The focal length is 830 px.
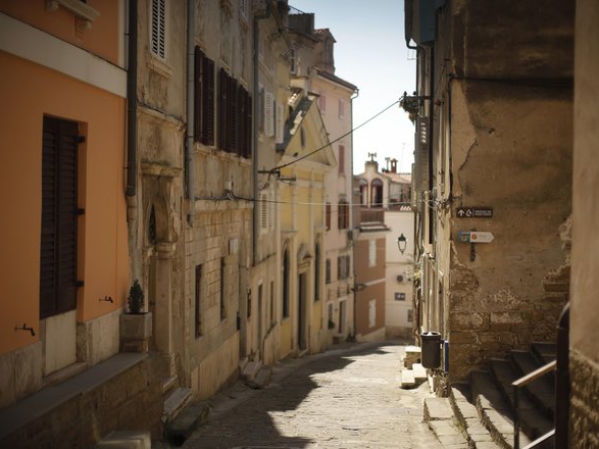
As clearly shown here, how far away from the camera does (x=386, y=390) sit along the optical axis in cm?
1720

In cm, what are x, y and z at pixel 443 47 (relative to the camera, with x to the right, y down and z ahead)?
(247, -304, 1426)

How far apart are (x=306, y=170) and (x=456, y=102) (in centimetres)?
1711

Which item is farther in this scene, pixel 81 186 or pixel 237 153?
pixel 237 153

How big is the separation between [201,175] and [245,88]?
488 centimetres

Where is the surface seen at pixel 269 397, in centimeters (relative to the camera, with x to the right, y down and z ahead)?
(-58, 339, 1632)

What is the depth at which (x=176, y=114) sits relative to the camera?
1266 cm

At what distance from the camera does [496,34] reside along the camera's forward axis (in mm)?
12356

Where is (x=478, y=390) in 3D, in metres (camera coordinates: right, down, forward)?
(2.43, 2.25, 11.28)

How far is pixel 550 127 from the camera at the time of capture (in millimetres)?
12333

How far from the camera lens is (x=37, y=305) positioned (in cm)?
772

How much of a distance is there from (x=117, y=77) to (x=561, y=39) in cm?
661

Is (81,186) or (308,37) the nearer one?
(81,186)

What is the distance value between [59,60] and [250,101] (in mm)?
11489

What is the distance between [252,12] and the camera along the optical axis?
65.4 feet

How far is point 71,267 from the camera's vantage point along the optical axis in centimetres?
882

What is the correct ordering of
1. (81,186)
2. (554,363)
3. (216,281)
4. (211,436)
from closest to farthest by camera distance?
1. (554,363)
2. (81,186)
3. (211,436)
4. (216,281)

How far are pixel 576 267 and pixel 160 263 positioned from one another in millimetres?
7272

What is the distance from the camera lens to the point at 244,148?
61.3ft

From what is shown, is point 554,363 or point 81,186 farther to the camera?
point 81,186

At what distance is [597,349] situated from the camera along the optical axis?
5895 millimetres

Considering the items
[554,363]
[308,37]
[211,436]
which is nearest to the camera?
[554,363]

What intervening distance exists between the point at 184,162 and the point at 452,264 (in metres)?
4.49
